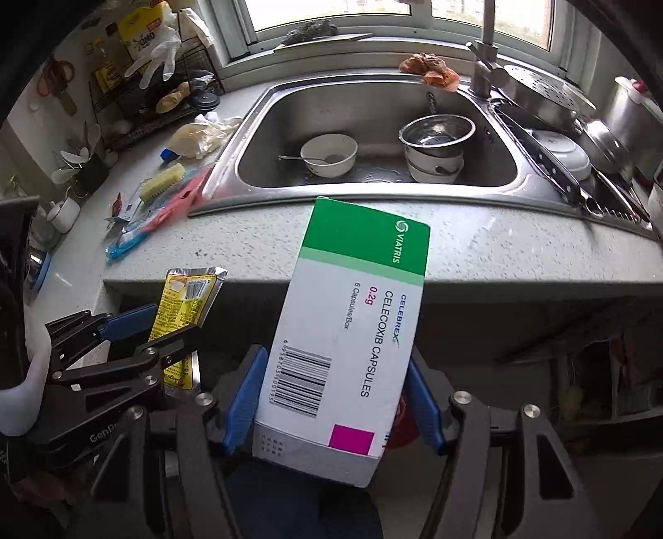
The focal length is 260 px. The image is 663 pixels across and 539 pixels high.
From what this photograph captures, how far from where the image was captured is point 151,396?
0.07m

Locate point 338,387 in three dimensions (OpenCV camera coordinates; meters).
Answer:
(0.002, 0.039, 0.090)

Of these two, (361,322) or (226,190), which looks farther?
(226,190)

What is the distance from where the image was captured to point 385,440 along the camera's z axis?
0.08m

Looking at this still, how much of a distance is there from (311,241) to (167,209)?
0.858 ft

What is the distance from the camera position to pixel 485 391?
0.74 metres

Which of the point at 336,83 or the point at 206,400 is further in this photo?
the point at 336,83

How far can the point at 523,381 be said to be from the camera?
0.72 meters

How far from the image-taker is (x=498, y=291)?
201 mm

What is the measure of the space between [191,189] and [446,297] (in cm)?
31.1

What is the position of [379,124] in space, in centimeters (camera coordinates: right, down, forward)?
(10.7, -36.4, 50.2)

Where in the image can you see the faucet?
(485, 62)

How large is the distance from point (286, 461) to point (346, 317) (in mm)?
65

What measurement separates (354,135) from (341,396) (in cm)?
59.4

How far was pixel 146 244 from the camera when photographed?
0.854ft

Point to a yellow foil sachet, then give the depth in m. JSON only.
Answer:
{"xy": [182, 307], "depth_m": 0.136}

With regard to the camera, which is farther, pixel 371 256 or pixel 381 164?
pixel 381 164

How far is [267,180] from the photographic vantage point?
1.264 feet

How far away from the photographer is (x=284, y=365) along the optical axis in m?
0.09
